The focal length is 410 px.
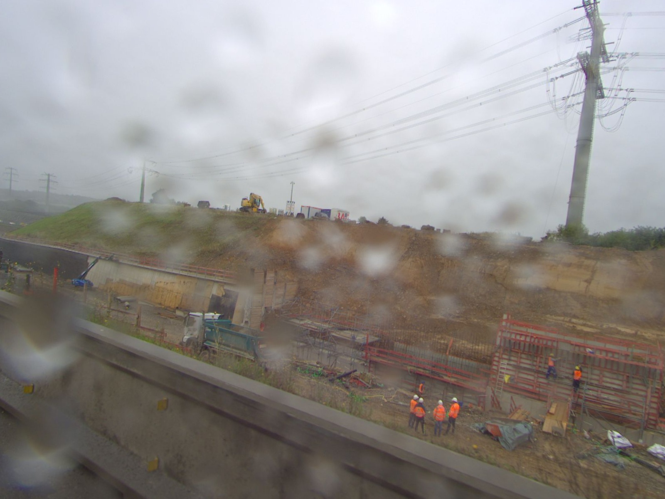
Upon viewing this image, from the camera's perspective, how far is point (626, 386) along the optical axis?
26893mm

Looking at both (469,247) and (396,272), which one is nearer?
(396,272)

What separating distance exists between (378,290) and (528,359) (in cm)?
2628

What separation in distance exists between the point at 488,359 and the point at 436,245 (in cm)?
2664

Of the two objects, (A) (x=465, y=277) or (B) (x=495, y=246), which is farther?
(B) (x=495, y=246)

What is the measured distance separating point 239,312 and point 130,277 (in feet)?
88.2

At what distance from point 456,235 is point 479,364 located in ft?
109

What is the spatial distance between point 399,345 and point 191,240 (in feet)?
150

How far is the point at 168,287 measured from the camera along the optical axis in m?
58.7

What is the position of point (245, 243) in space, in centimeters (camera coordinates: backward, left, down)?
(-6295, 1331, -84)

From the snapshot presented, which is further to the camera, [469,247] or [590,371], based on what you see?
[469,247]

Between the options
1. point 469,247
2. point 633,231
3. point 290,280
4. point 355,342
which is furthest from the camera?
point 633,231

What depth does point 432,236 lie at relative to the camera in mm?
63746

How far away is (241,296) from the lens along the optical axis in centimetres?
4968

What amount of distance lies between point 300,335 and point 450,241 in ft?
108

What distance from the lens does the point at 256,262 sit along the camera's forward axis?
5618cm

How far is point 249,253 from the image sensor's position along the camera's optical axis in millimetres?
59178

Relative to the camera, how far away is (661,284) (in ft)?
157

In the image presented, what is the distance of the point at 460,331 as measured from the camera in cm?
4533

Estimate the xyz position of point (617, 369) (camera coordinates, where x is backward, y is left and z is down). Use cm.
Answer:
(-2736, -1918, 778)

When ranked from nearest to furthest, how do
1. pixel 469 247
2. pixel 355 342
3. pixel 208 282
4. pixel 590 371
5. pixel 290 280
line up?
pixel 590 371 < pixel 355 342 < pixel 208 282 < pixel 290 280 < pixel 469 247

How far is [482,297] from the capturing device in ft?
173

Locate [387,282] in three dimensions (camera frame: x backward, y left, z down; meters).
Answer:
(-56.00, -7.43, 4.34)
